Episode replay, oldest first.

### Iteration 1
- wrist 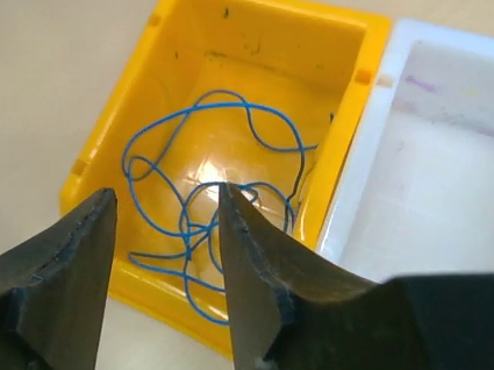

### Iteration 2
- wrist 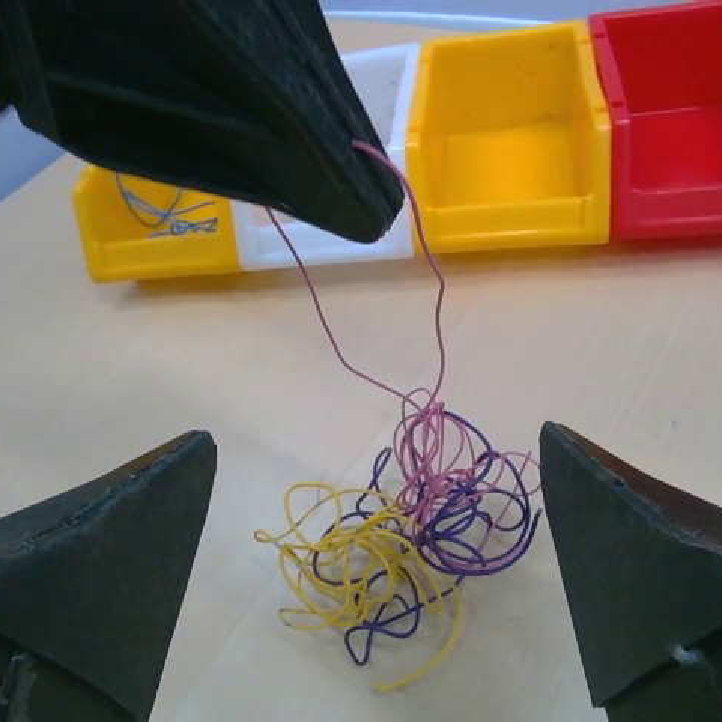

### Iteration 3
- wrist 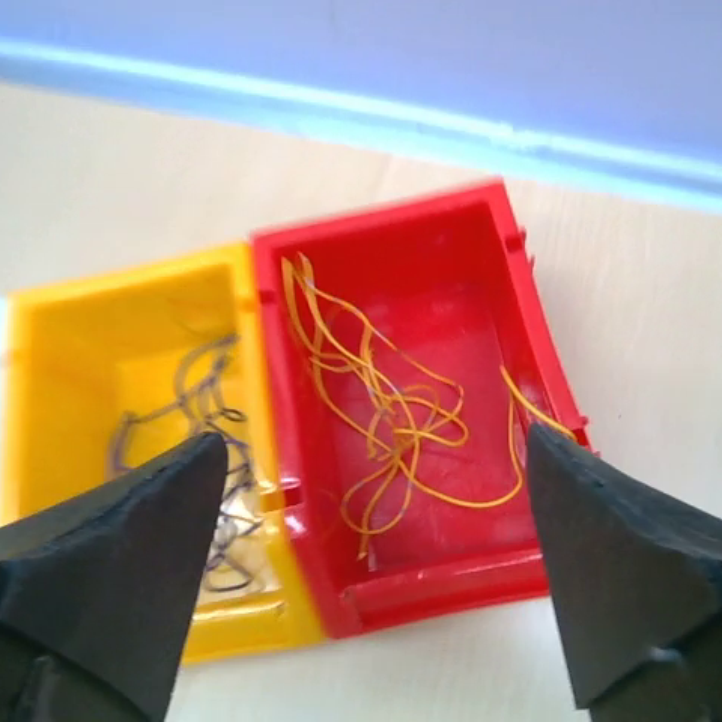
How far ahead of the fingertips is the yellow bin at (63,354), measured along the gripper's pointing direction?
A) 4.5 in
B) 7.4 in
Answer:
A)
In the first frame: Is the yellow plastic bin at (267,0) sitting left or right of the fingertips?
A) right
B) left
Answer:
A)
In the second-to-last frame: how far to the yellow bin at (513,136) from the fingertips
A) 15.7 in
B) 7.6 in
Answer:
A)
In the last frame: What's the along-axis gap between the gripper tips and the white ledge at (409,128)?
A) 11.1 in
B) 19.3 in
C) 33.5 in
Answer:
A)
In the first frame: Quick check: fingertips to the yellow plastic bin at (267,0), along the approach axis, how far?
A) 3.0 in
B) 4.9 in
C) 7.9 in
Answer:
B)
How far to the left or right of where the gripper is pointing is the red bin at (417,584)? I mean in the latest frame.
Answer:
Right: 0.6 in.
